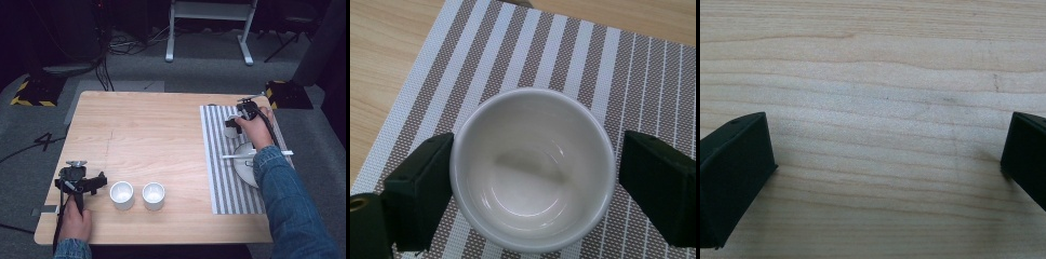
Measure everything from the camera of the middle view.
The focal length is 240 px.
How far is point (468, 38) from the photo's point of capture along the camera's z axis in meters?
0.190

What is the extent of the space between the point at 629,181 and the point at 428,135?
0.425 ft

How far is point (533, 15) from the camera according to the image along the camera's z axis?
0.654 ft

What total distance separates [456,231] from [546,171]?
0.079 metres

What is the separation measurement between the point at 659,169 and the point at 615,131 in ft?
0.315

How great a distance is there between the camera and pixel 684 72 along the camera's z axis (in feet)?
0.612

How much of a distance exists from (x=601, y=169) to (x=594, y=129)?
0.047 ft

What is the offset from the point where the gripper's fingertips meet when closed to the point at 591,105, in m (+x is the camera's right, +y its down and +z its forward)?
(0.044, -0.027, 0.062)

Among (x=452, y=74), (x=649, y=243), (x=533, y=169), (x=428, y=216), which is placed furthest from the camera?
(x=452, y=74)

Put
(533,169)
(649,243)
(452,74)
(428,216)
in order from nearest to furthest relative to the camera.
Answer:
(428,216) → (533,169) → (649,243) → (452,74)

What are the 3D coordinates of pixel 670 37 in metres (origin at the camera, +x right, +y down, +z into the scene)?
(0.124, -0.077, 0.197)

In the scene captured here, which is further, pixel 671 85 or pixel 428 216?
pixel 671 85

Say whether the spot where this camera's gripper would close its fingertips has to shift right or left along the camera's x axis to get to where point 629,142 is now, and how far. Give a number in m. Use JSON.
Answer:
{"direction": "right", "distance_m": 0.034}

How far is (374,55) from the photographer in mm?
182

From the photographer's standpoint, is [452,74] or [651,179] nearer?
[651,179]

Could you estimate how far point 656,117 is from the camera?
0.173 m

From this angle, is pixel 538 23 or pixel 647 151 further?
pixel 538 23

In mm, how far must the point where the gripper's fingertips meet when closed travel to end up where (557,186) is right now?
23

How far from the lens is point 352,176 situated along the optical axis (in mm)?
152

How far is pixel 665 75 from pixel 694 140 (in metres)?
0.055

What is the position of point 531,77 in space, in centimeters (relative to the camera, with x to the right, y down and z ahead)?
(0.7, -4.0, 18.0)

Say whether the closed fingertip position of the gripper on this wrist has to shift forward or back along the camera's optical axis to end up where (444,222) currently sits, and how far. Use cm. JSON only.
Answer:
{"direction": "forward", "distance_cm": 3.2}

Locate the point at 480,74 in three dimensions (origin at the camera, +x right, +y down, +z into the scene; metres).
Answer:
(-0.033, -0.043, 0.179)

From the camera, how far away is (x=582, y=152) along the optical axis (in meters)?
0.091

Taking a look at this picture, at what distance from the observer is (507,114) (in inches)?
3.52

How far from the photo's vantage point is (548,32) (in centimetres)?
19.4

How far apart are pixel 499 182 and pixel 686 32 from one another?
0.208m
